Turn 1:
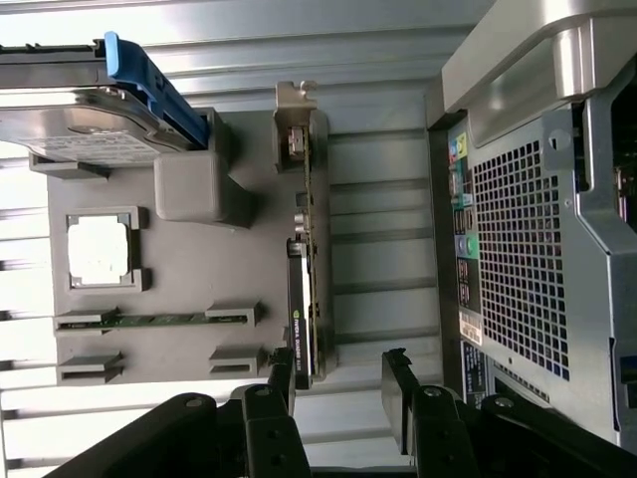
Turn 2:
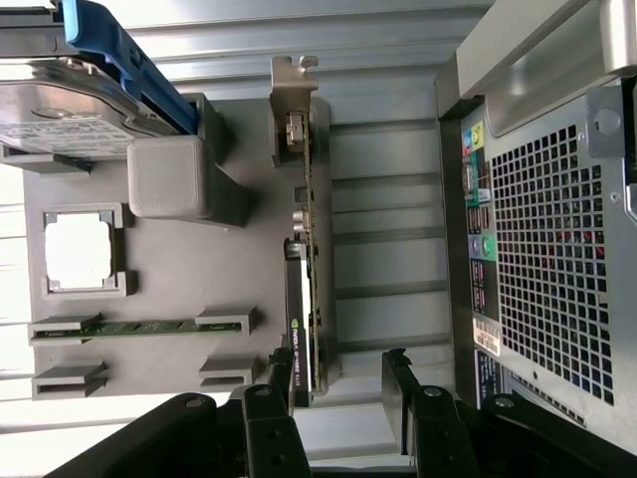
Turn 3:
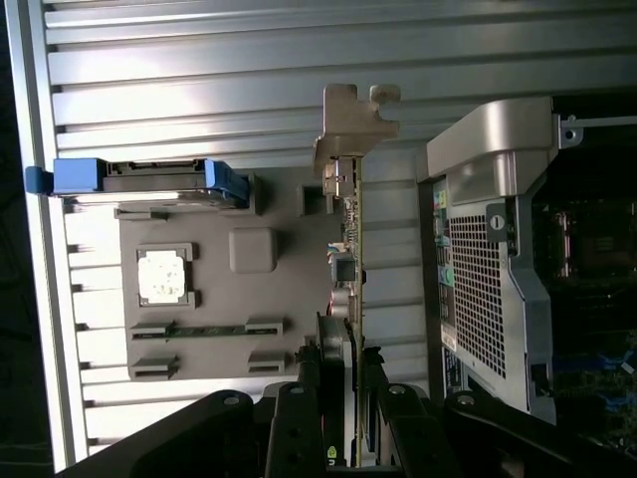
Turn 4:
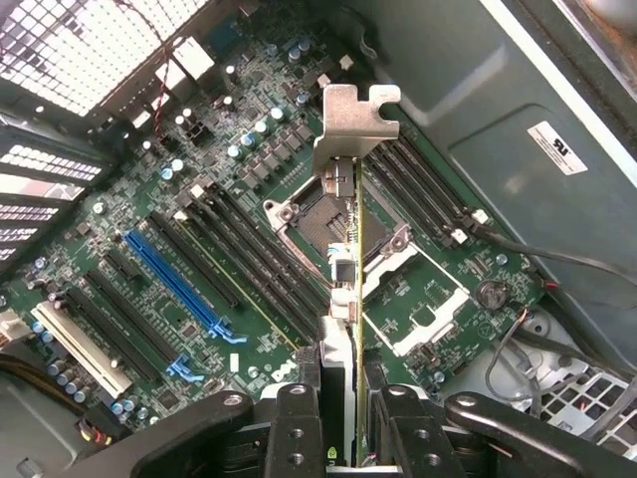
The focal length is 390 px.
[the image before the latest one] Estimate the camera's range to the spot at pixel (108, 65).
389 millimetres
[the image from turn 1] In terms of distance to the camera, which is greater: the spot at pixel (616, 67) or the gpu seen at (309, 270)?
the gpu seen at (309, 270)
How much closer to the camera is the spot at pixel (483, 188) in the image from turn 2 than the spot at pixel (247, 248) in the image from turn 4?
44 millimetres
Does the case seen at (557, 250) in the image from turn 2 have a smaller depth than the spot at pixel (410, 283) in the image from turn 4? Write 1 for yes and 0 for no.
1
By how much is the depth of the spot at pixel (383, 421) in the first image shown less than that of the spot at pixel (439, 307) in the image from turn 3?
70 millimetres
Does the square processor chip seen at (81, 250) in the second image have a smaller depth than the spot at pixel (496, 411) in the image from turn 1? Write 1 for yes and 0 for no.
0
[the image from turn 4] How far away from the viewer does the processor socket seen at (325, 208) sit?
286 millimetres
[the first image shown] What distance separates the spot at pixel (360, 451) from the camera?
314 millimetres
